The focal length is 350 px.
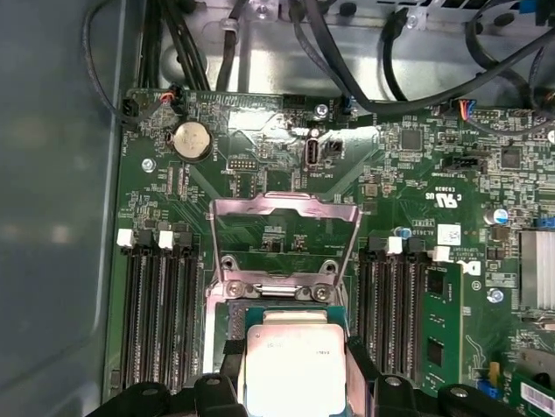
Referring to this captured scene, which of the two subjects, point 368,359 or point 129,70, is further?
point 129,70

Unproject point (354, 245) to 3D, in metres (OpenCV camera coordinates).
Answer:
(0.042, 0.020, 0.190)

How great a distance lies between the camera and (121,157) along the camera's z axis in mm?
191

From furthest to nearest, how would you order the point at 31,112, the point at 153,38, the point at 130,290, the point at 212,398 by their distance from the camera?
1. the point at 153,38
2. the point at 130,290
3. the point at 31,112
4. the point at 212,398

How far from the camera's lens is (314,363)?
14.6 centimetres

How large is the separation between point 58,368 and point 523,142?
10.37 inches

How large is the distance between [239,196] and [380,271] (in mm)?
86

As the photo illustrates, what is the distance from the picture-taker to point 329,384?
0.14m

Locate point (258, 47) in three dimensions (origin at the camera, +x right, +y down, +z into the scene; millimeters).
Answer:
(-12, -99, 214)

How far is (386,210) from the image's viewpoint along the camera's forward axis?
194 mm

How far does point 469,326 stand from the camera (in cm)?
19.0

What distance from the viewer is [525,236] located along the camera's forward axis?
191 millimetres

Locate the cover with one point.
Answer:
(285, 206)

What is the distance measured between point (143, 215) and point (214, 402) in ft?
0.40

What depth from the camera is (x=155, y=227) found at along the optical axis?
0.618 ft

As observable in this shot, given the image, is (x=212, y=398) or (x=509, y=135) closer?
(x=212, y=398)

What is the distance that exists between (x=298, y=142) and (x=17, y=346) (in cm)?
15.4

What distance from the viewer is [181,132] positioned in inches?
7.38
